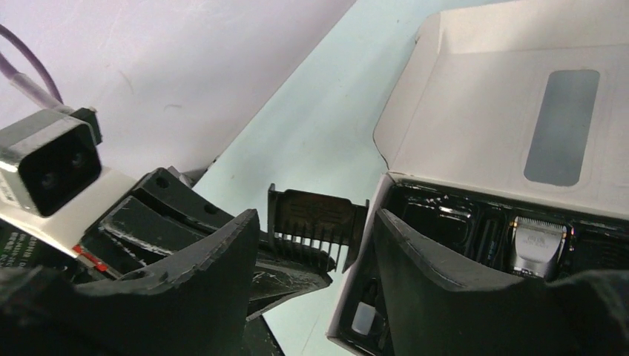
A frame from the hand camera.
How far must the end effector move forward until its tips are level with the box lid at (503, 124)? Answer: 19.8 cm
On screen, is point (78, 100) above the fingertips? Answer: yes
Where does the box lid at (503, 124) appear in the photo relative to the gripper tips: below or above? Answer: above
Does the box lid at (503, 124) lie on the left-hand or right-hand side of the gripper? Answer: right
